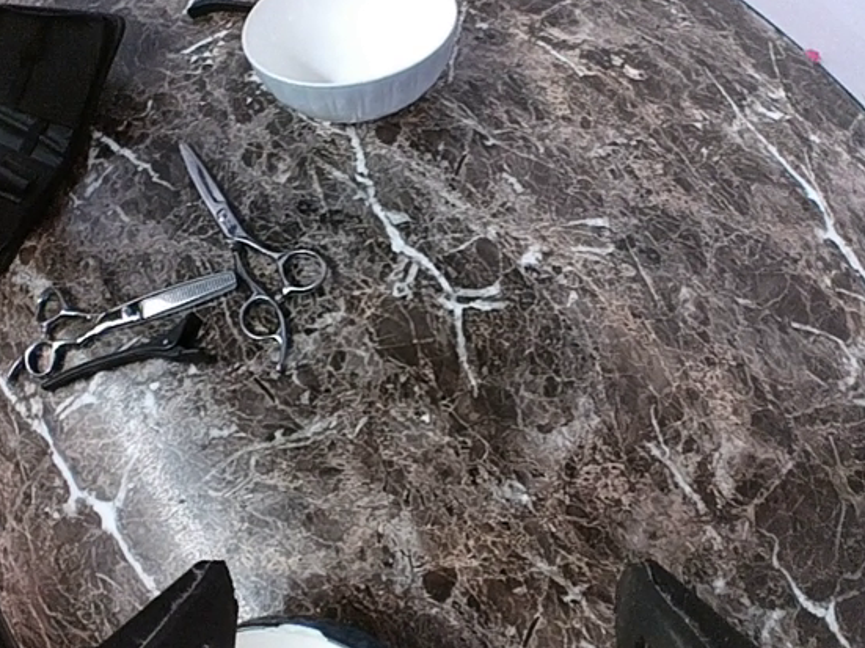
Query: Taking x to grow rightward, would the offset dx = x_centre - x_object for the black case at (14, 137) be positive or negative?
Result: positive
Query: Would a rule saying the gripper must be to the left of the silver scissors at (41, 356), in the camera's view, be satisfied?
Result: no
